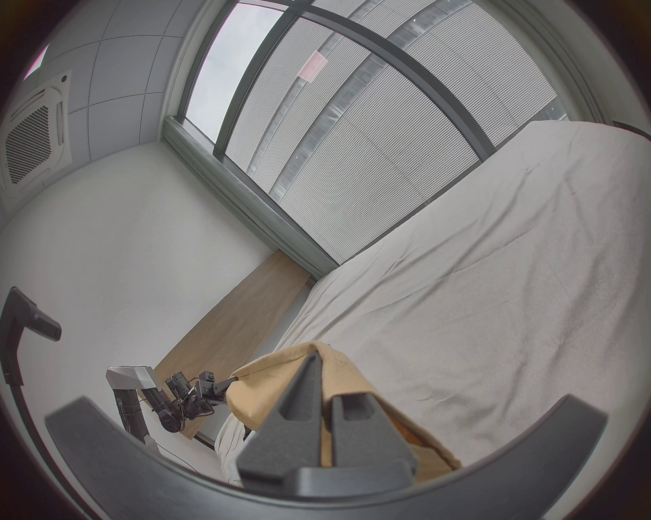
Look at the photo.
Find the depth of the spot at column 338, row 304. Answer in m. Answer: 0.860
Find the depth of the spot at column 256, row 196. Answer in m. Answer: 1.362
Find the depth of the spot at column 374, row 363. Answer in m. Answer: 0.394
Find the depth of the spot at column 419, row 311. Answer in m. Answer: 0.414
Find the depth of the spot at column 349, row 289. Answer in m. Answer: 0.901
